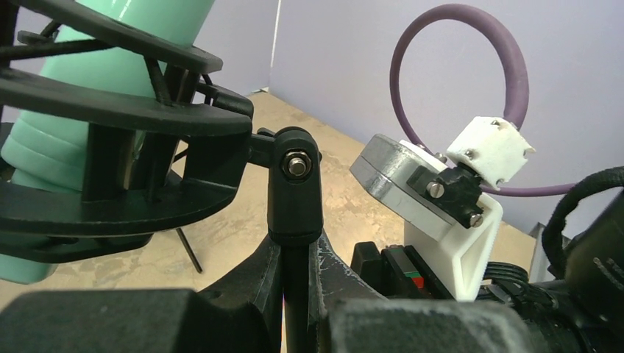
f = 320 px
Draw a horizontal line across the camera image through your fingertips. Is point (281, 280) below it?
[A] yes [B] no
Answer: A
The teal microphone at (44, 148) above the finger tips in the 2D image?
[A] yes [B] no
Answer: A
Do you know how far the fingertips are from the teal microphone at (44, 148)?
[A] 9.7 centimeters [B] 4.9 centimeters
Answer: A
